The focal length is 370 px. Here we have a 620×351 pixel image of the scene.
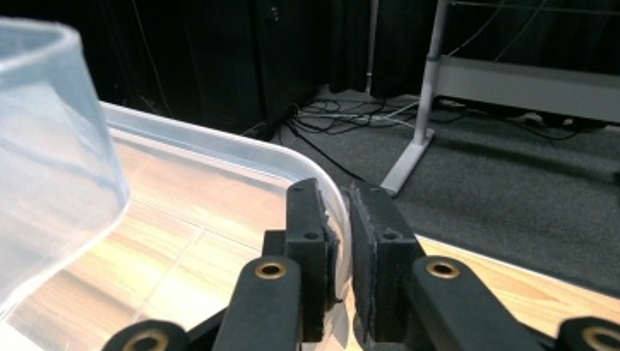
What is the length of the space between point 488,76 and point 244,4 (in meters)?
0.90

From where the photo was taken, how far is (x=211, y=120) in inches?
65.12

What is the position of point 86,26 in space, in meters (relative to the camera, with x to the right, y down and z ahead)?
(-0.741, -0.494, 1.222)

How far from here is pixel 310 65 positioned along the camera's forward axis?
1.87 metres

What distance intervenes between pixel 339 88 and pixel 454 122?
2.064 ft

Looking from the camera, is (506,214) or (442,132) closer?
(506,214)

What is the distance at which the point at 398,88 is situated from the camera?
6.263ft

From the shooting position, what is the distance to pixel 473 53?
1.54m

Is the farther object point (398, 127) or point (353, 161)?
point (398, 127)

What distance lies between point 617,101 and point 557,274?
61.8cm

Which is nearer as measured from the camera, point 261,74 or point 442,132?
point 261,74

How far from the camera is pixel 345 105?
75.99 inches

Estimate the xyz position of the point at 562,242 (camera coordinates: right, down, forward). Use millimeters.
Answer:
(776, 205, 1144)

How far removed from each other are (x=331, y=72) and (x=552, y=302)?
187.6 cm

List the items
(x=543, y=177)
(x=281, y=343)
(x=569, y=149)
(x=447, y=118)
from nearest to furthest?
(x=281, y=343)
(x=543, y=177)
(x=569, y=149)
(x=447, y=118)

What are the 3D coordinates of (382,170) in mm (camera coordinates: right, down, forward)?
(284, -20, 1461)

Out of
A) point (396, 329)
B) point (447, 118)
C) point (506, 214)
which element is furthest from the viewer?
point (447, 118)

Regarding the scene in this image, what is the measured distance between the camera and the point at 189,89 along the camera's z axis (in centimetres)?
154.3

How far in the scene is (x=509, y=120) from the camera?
1.75 metres

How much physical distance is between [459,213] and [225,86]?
1023mm

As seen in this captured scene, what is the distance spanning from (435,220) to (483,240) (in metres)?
0.16

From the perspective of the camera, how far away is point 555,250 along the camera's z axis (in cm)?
112.1

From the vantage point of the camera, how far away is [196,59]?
1496mm
